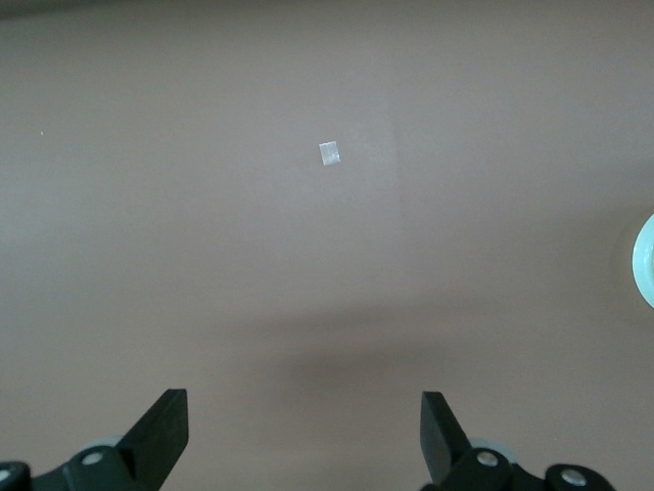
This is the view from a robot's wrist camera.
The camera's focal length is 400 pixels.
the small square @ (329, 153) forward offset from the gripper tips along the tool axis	41.3 cm
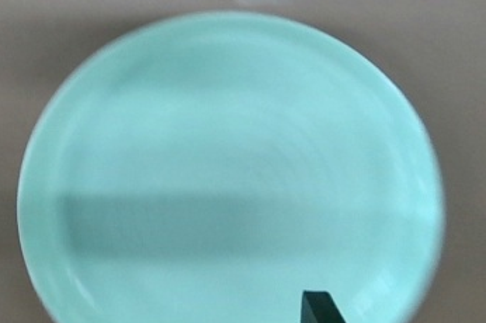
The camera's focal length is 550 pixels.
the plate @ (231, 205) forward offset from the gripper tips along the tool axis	9.5 cm
